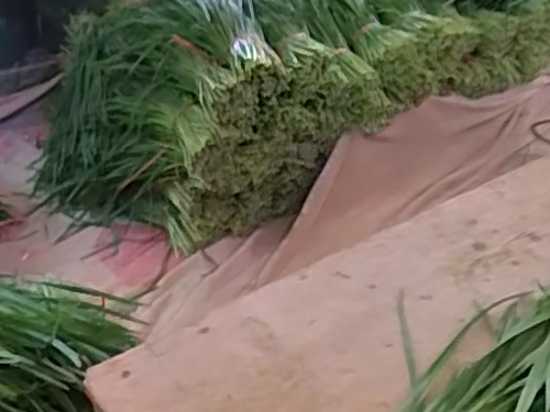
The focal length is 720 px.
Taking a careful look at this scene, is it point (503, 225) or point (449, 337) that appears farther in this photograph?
point (503, 225)

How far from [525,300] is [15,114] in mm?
1468

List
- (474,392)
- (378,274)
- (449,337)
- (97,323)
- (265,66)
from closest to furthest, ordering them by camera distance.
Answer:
(474,392), (449,337), (378,274), (97,323), (265,66)

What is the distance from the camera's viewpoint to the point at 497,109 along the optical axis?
5.339 feet

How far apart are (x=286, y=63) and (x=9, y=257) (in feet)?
2.021

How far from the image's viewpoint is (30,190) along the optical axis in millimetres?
1592

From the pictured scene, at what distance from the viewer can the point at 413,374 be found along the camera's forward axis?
59.1 cm

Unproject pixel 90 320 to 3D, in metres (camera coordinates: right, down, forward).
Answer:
(-0.221, 0.137, 0.875)

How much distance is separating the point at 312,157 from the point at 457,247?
705mm

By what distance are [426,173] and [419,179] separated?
0.066ft

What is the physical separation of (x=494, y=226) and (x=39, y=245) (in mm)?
903

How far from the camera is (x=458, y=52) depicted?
149.7 centimetres

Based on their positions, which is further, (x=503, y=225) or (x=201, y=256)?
(x=201, y=256)

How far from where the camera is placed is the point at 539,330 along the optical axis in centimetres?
61.9

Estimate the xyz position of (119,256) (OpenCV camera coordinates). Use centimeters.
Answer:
(-29.4, 9.5, 137.2)

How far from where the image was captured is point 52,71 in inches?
68.18

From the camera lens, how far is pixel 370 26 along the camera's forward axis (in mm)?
1432

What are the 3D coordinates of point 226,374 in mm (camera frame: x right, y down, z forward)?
(-40, 138, 596)

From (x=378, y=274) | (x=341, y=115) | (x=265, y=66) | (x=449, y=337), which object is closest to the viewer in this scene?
(x=449, y=337)

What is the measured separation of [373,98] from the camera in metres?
1.408

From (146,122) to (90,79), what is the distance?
235 millimetres

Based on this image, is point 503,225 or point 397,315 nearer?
point 397,315

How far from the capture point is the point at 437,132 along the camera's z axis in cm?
155.8
